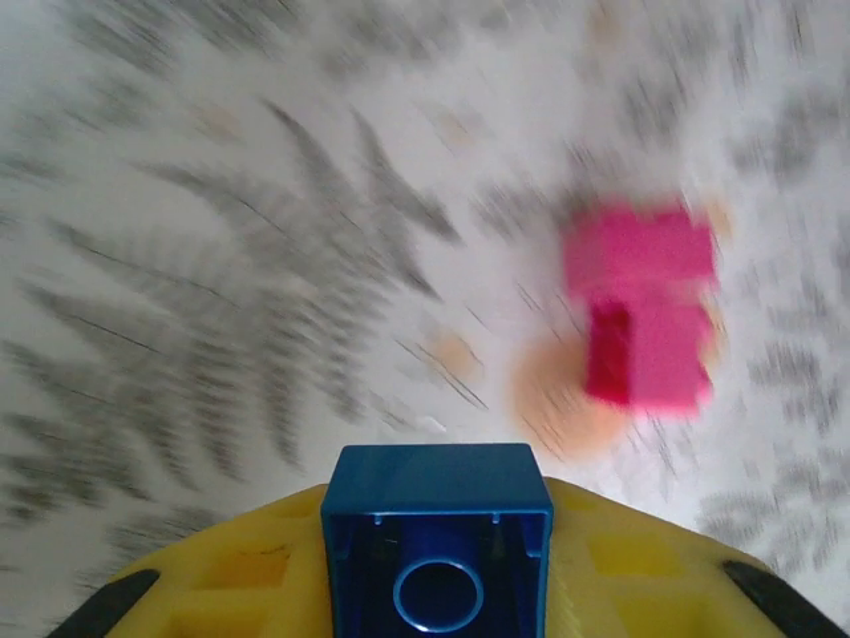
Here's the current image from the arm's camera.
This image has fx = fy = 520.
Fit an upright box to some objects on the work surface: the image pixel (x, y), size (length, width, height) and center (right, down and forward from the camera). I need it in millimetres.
1. pink toy brick: [620, 254]; [32, 24, 32]; [59, -17, 150] mm
2. pink toy brick: [644, 355]; [28, 23, 31]; [63, 11, 150] mm

